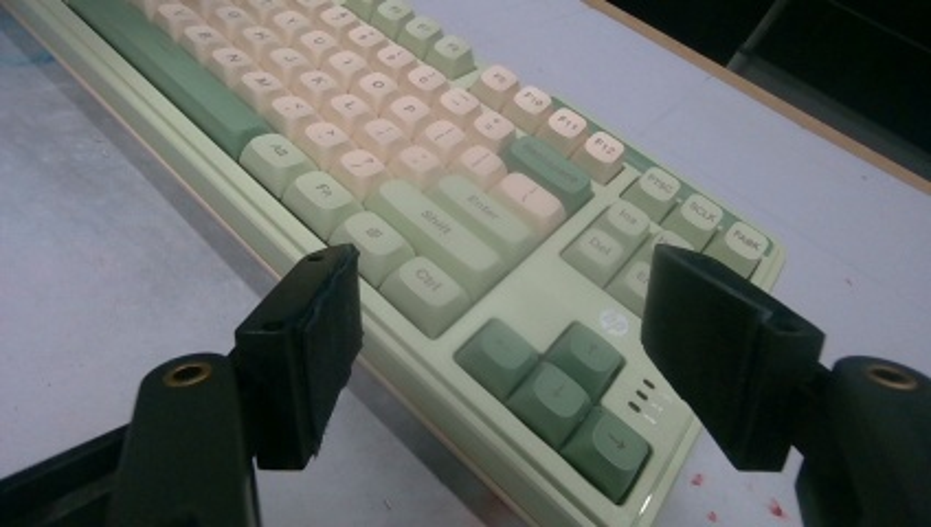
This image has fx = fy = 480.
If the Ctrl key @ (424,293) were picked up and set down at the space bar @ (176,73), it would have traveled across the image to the left.
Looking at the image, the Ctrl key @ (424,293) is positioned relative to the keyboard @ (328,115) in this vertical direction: down.
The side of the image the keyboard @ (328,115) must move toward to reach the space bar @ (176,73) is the left.
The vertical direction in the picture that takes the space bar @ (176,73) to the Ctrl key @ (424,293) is down.
